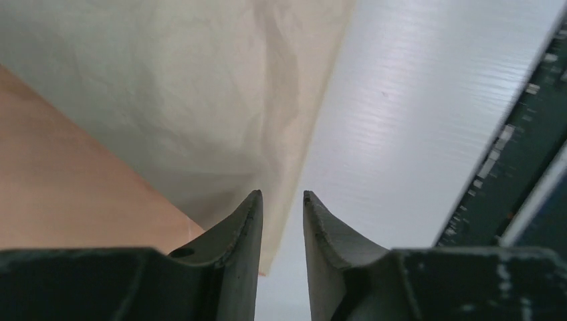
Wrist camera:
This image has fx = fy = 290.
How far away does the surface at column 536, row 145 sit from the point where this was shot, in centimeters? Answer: 19.4 cm
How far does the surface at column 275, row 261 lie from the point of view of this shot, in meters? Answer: 0.235 m
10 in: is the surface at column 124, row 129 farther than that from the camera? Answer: no
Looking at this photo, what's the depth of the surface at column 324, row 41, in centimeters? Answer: 16.2 cm
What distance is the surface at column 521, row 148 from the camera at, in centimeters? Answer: 19.5 cm
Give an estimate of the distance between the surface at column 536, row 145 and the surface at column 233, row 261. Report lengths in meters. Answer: 0.226 m
